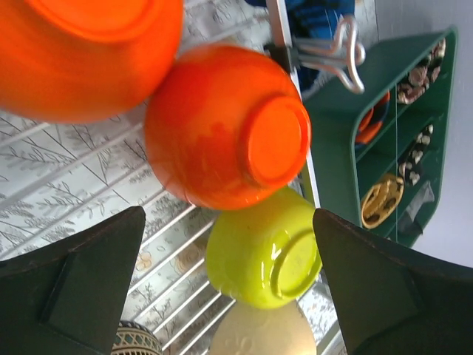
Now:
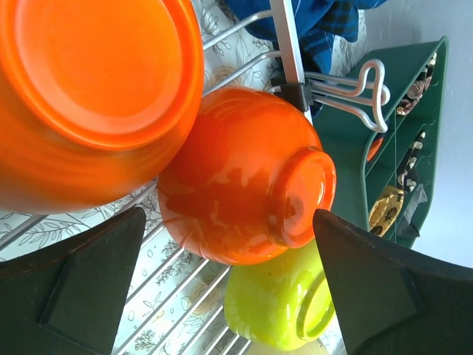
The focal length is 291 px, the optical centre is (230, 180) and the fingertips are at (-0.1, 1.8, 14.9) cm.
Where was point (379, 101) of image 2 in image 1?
[353, 57]
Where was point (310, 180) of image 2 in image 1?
[279, 123]
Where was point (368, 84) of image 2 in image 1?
[344, 42]
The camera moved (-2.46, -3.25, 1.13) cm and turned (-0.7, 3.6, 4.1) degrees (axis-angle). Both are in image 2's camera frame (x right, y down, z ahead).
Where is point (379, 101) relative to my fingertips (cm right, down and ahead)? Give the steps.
Same point in image 1: (353, 57)
Lens distortion: small
Corrected for the turn = (353, 57) rotated by (0.7, -3.6, -4.1) degrees = (324, 48)
Parallax in x = 324 − 379 = -55 px
Pixels from centre = 324 − 230 = 94 px
Depth = (focal length × move right − pixels from centre × move ahead) / parallax = (291 × (-2.46) − 94 × 1.13) / (-55) = (-715.86 − 106.22) / (-55) = -822.08 / (-55) = 14.9 cm
Right of the camera = (x − centre x) × depth / focal length = (379 − 230) × 14.9 / 291 = 7.6 cm
Down from the camera = (y − centre y) × depth / focal length = (101 − 180) × 14.9 / 291 = -4.0 cm
Offset = (right, down, depth) − fingertips = (7.6, -4.0, 14.9) − (-0.1, 1.8, 14.9) = (7.7, -5.8, 0.0) cm
Between the fingers? no
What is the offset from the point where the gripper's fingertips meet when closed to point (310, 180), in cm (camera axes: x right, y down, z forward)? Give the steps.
Same point in image 1: (279, 123)
Lens distortion: small
Corrected for the turn = (279, 123) rotated by (0.7, -3.6, -4.1) degrees = (256, 117)
Parallax in y = 117 − 180 = -63 px
Pixels from centre = 117 − 180 = -63 px
Depth = (focal length × move down − pixels from centre × move ahead) / parallax = (291 × (-3.25) − (-63) × 1.13) / (-63) = (-945.75 − (-71.19)) / (-63) = -874.56 / (-63) = 13.9 cm
Right of the camera = (x − centre x) × depth / focal length = (310 − 230) × 13.9 / 291 = 3.8 cm
Down from the camera = (y − centre y) × depth / focal length = (180 − 180) × 13.9 / 291 = 0.0 cm
Offset = (right, down, depth) − fingertips = (3.8, 0.0, 13.9) − (-0.1, 1.8, 14.9) = (3.9, -1.8, -1.0) cm
Between the fingers? no
